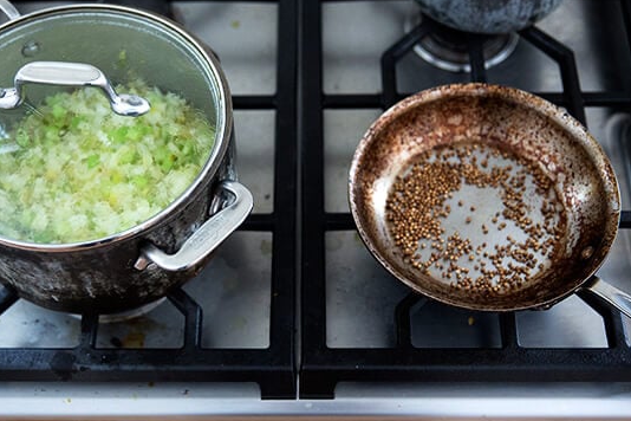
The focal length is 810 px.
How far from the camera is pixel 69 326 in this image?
2.79 feet

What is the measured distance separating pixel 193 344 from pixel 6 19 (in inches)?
20.6

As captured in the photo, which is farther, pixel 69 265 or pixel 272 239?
pixel 272 239

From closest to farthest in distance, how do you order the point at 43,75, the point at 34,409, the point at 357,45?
1. the point at 43,75
2. the point at 34,409
3. the point at 357,45

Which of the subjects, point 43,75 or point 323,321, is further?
point 323,321

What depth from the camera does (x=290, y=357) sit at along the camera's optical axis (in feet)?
2.53

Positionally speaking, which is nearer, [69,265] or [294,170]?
[69,265]

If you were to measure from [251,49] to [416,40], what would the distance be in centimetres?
21

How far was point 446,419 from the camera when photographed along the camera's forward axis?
0.79 meters

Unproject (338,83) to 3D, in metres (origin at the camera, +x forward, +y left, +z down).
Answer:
(1.01, -0.03, -0.16)

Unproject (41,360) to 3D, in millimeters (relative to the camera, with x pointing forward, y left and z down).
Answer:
(772, 262, 143)

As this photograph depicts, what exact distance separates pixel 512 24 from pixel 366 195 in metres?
0.26

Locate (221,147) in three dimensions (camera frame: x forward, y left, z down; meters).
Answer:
(0.70, 0.08, -0.05)

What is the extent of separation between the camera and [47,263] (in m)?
0.68

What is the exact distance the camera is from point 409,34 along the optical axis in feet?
3.22

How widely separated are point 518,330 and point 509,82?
1.07 feet

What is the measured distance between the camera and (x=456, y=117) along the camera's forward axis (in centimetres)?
93

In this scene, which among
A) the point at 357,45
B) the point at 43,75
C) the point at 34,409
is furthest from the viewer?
the point at 357,45

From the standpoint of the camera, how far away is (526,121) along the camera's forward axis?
0.92 metres

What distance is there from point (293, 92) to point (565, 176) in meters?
0.31

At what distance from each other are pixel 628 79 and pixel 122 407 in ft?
2.35

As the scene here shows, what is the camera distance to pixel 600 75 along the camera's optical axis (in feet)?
3.38

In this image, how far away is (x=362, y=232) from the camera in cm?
79
